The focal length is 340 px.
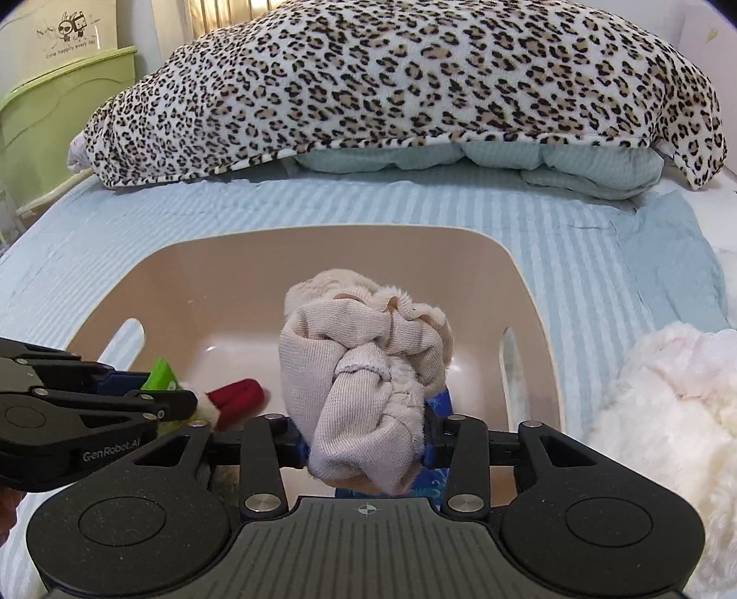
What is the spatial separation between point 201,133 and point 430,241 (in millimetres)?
573

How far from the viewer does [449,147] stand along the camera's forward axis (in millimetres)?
540

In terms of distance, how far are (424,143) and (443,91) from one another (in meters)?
0.094

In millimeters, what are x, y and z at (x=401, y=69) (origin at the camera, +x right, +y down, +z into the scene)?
(53, -376, 406)

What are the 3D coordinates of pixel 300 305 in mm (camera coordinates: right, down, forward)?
(-23, -7, 121)

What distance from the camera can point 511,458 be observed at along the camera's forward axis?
84 millimetres

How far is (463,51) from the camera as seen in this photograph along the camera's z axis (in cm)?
37.0

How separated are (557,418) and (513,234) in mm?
349

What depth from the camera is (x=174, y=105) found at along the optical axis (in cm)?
54.3

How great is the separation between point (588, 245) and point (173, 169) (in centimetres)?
80.1

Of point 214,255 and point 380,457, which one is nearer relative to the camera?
point 380,457

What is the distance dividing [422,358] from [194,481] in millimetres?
80

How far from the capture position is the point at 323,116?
0.488m

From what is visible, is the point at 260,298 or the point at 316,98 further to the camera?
the point at 316,98

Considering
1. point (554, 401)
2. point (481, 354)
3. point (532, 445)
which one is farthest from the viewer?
point (481, 354)

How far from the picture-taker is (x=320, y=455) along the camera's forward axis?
0.308ft

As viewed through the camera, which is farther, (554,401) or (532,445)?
(554,401)

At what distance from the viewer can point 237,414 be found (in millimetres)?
257

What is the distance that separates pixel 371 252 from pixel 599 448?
19.8cm

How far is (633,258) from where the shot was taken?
369mm

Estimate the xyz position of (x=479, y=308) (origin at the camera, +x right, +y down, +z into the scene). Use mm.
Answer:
(83, -11, 242)

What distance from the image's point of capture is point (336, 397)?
96 millimetres

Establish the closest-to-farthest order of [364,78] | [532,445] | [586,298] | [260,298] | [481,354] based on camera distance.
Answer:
[532,445] < [481,354] < [260,298] < [586,298] < [364,78]
